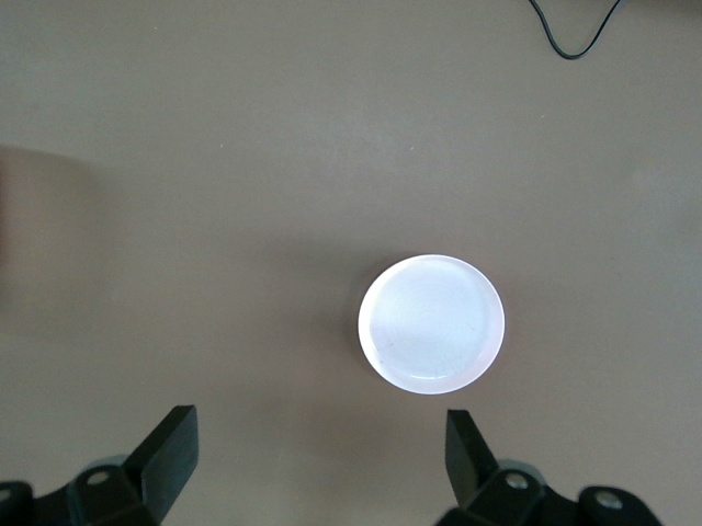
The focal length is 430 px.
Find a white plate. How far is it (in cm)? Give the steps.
Position in the image: (432, 315)
Edges: (359, 324), (504, 324)
Size in the image = 504 - 359 = 145 px
Physical size: about 18.5 cm
Distance from the camera = focal length * physical size / size in the image = 430 * 18.5 / 145 = 54.9 cm
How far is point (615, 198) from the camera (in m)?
0.521
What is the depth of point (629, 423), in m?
0.568
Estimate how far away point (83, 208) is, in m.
0.566
